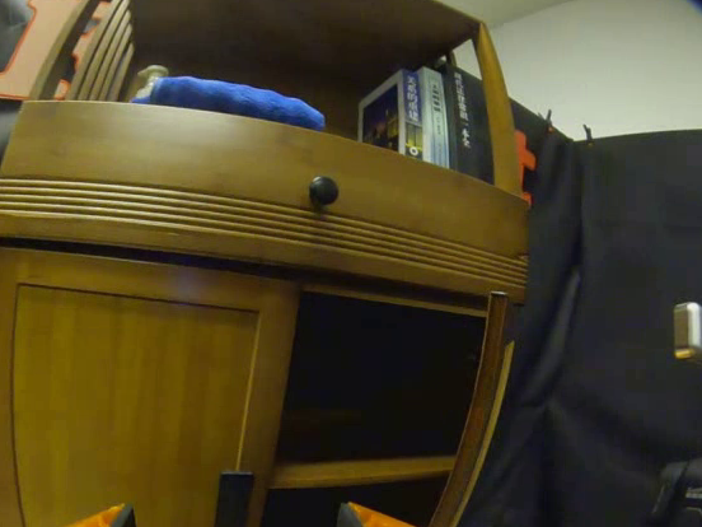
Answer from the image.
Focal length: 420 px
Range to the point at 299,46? 0.706 metres.
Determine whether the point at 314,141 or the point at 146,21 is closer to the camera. The point at 314,141.
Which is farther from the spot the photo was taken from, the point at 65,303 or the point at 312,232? The point at 312,232.
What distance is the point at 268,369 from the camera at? 0.331 metres.
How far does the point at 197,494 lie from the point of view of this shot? 0.302 metres.
